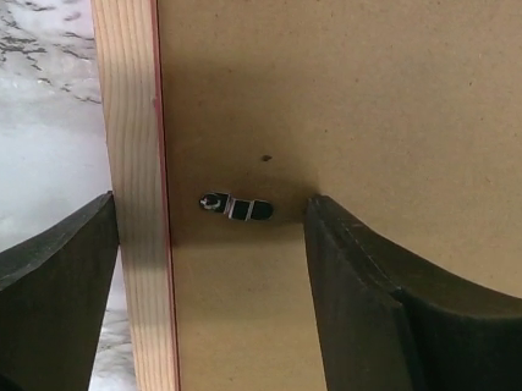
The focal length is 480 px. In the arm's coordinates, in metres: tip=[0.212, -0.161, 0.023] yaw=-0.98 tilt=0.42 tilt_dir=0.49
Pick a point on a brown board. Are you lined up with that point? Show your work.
Brown board: pixel (393, 22)
Where the gripper would land: (216, 199)
Offset right in the image ≈ 0.050 m
Offset up in the image ≈ 0.055 m
Image right, in the arm's axes = (cos(yaw), sin(yaw)) = (cos(-0.98), sin(-0.98)) = (0.557, -0.830)
Image up, in the arm's axes = (-sin(yaw), cos(yaw)) = (0.830, 0.557)
Move = offset right · image right + offset up · image up = 0.050 · (0.557, -0.830) + 0.055 · (0.830, 0.557) = (0.073, -0.011) m
New position = tip + move = (0.212, -0.161) + (0.073, -0.011) = (0.285, -0.172) m
Length of the move = √(0.073² + (-0.011)²) = 0.074 m
Lined up (within 0.02 m)? 0.074 ≥ 0.02, so no
